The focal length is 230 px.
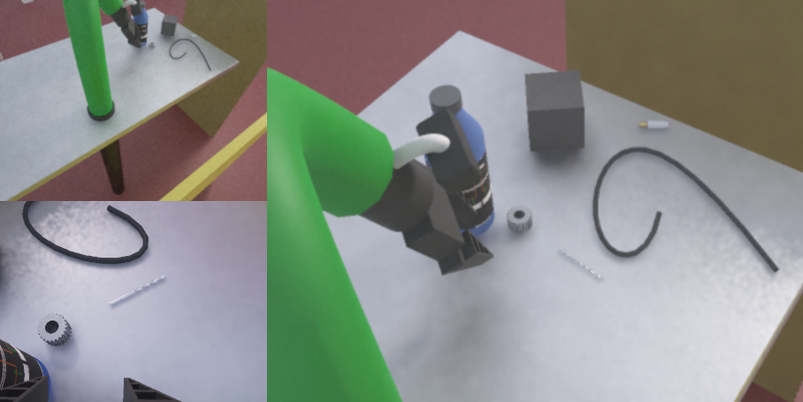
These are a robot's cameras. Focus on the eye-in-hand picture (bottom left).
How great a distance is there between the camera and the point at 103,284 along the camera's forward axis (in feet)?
0.756

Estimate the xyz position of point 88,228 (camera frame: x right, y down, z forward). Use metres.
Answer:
(-0.051, -0.079, 0.262)

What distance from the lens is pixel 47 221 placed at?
0.270 meters

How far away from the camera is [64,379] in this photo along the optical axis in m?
0.190

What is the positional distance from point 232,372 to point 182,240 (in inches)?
5.30

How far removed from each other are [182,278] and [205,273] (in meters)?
0.022

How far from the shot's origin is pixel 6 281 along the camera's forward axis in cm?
23.6

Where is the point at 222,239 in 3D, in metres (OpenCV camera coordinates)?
(0.086, -0.060, 0.249)

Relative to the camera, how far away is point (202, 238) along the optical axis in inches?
9.85

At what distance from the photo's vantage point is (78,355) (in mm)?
199

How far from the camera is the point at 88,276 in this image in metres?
0.235

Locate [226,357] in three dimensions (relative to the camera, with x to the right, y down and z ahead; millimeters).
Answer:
(75, 46, 197)

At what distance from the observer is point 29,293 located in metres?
0.229

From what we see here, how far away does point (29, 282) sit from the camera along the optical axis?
0.768 ft
